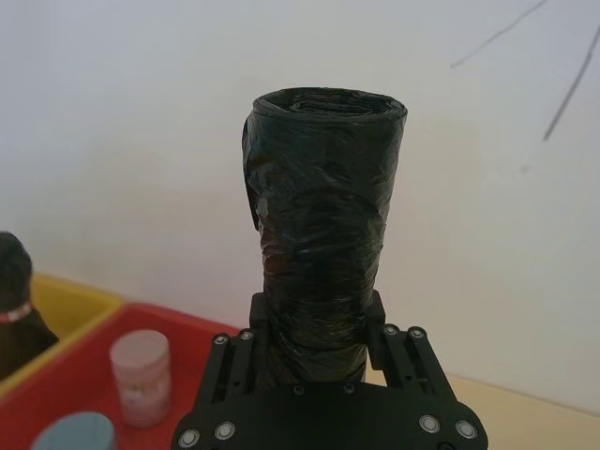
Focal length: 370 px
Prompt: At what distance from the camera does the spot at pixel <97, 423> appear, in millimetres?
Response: 262

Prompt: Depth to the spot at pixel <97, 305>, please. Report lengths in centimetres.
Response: 42.2

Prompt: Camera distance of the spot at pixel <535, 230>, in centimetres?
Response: 27.7

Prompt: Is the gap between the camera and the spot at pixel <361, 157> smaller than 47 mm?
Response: No.

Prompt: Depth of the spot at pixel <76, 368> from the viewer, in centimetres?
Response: 34.7

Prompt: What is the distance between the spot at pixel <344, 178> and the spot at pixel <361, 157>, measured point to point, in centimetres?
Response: 0.8

